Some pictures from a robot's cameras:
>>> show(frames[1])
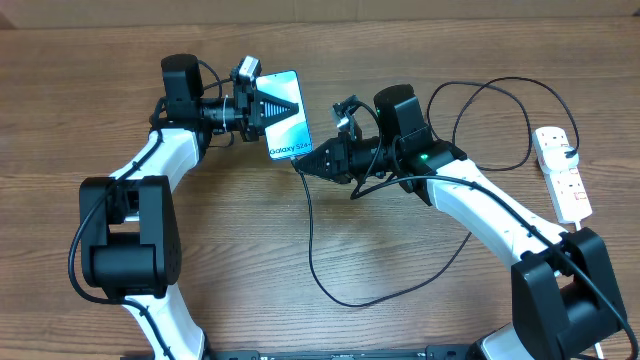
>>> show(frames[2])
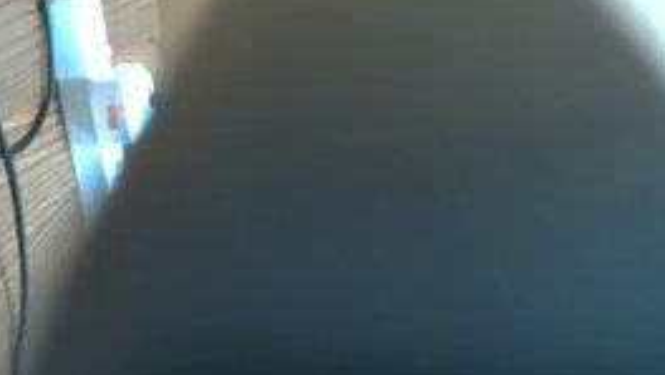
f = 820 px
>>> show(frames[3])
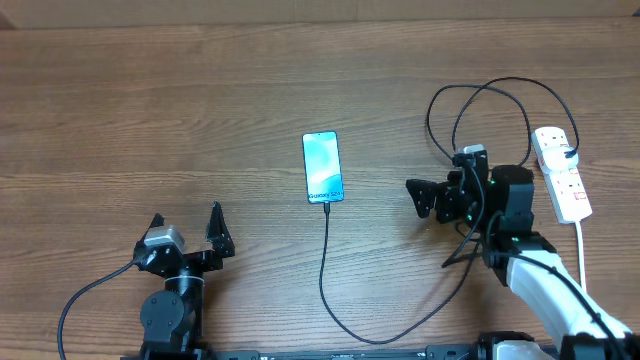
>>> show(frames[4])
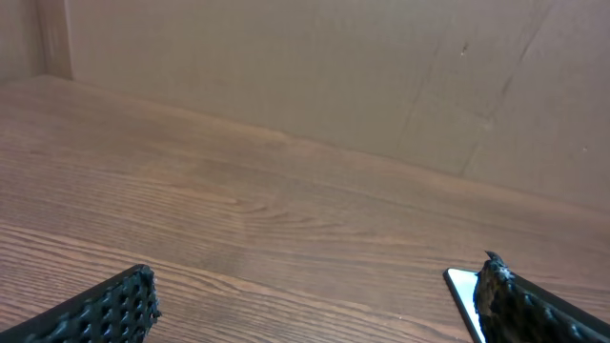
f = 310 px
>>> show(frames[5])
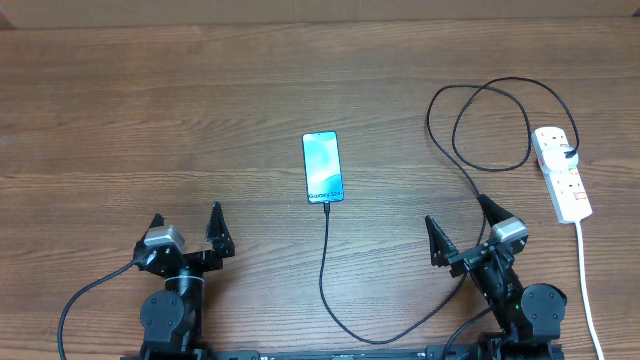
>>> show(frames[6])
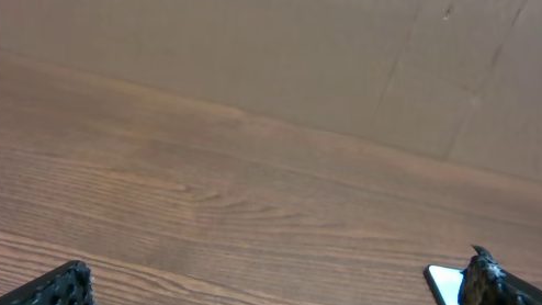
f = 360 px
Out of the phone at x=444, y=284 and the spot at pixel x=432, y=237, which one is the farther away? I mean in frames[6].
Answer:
The spot at pixel x=432, y=237.
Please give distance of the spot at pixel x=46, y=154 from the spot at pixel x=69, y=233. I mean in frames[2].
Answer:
It's about 6.2 cm.
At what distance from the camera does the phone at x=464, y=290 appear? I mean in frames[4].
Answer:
About 34.2 cm from the camera.
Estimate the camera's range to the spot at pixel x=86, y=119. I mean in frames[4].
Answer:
That's 49.7 cm.
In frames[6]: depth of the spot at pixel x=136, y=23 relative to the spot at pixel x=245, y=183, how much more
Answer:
My estimate is 14.2 cm.
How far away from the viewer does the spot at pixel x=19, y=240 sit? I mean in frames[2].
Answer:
48.6 cm from the camera.
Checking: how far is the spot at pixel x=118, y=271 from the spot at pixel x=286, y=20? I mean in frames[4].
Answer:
Approximately 45.8 cm.
